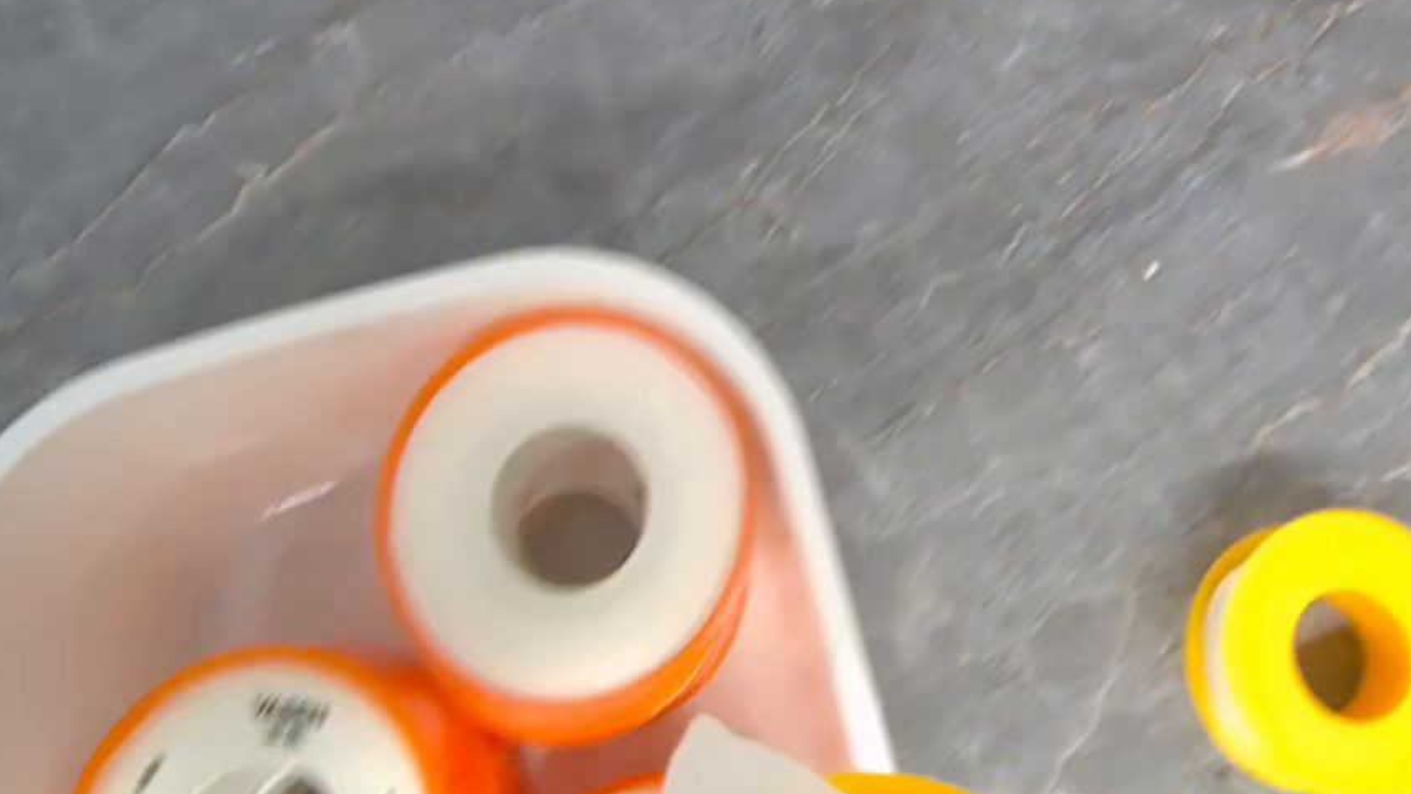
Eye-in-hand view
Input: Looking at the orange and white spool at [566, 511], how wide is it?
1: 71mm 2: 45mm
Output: 1
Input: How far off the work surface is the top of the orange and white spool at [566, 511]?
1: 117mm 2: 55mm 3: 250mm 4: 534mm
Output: 2
